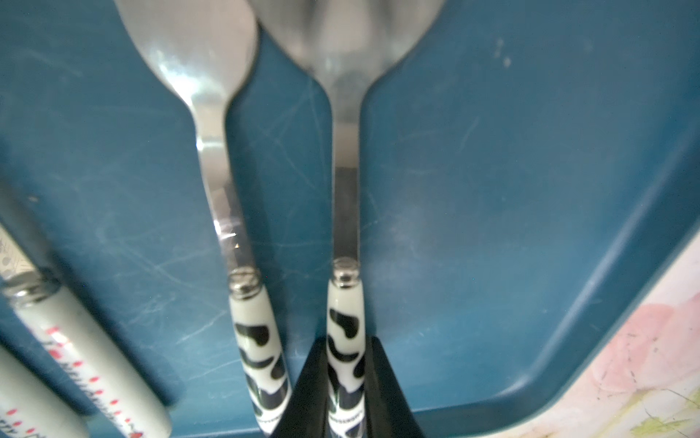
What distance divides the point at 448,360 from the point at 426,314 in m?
0.03

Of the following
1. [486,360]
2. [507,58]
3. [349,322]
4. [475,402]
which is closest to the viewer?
[507,58]

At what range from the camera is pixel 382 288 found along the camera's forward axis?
7.8 cm

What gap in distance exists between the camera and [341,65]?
0.158 feet

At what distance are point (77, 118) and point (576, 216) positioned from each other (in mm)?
122

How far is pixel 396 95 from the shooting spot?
0.169ft

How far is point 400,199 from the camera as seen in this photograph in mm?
63

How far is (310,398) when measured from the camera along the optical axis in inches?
2.59

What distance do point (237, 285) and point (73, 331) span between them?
4.7 centimetres

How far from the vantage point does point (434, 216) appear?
66mm

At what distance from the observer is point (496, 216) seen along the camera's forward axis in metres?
0.07

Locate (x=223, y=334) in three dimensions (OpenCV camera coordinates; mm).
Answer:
(-41, 37, 82)

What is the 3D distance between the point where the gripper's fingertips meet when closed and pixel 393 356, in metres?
0.02

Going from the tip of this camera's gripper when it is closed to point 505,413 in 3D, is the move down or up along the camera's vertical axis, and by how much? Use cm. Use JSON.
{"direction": "down", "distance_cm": 4.8}

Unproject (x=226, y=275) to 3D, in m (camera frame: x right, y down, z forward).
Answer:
(-0.033, 0.016, 0.068)

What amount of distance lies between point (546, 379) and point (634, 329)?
0.04 meters

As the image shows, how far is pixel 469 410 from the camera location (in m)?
0.13

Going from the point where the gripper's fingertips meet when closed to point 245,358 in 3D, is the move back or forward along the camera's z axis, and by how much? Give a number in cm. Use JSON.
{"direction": "back", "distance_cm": 1.9}

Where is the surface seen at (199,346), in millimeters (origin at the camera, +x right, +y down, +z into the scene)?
(-50, 42, 84)

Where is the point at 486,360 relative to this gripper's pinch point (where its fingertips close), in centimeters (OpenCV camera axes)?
(6.0, 0.9, 1.1)

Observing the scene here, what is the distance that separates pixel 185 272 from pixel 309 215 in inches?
1.49

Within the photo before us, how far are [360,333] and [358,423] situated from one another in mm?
34

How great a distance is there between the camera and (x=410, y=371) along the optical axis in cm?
10.5

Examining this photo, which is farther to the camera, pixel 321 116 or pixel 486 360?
pixel 486 360

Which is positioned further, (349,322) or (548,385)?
(548,385)

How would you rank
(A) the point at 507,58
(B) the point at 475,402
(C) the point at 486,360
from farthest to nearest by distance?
(B) the point at 475,402 > (C) the point at 486,360 > (A) the point at 507,58

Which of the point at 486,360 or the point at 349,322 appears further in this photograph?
the point at 486,360
